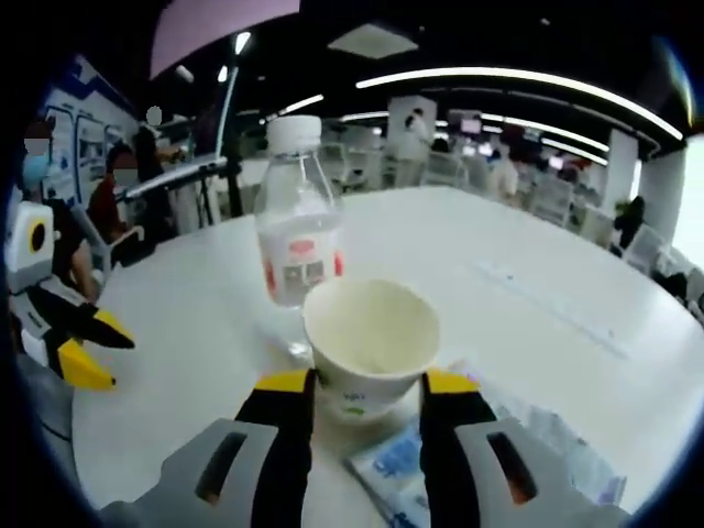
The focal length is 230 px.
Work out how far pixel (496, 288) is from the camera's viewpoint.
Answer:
0.28 m
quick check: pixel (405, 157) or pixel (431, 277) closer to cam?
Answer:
pixel (431, 277)
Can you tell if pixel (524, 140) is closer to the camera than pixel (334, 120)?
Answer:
yes
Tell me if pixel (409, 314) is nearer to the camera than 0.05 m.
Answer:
no
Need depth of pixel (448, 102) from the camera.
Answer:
3.51 m
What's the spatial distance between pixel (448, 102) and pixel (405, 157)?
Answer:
2.22 m
